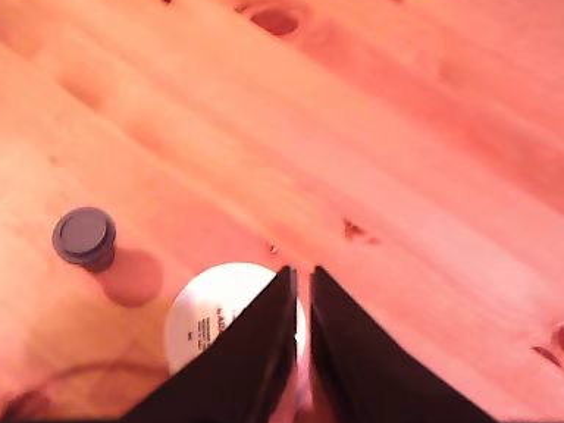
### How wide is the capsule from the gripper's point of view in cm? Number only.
3.6

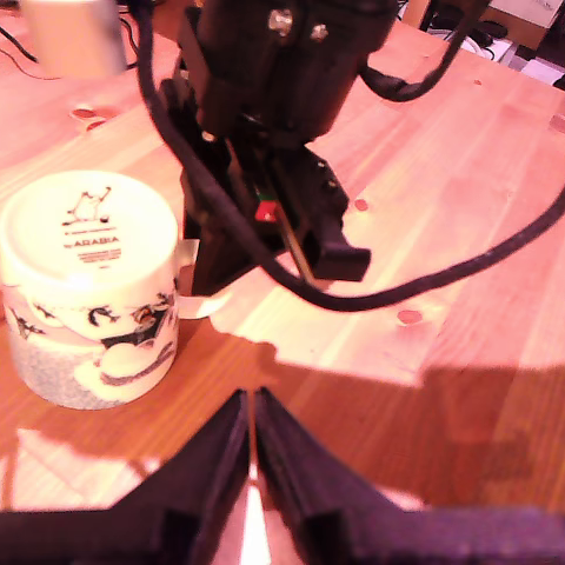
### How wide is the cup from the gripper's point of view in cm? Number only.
8.4

